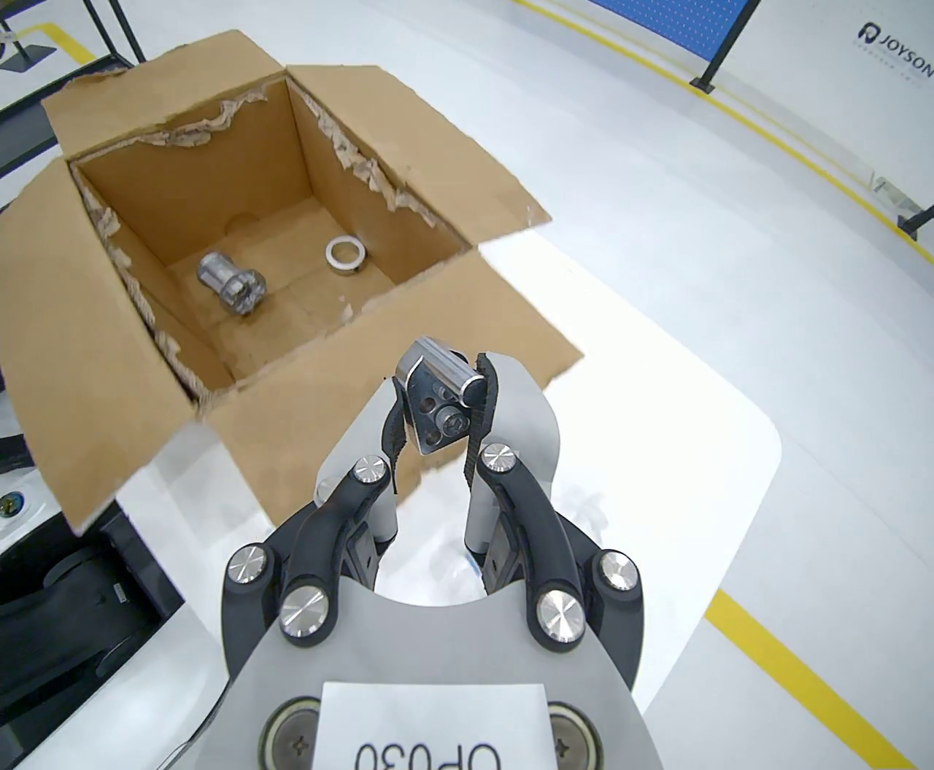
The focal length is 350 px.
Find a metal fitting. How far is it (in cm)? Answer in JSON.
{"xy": [230, 282], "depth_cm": 39.5}
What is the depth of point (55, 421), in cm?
23.2
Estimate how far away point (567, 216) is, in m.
1.429
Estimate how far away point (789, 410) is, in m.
1.174
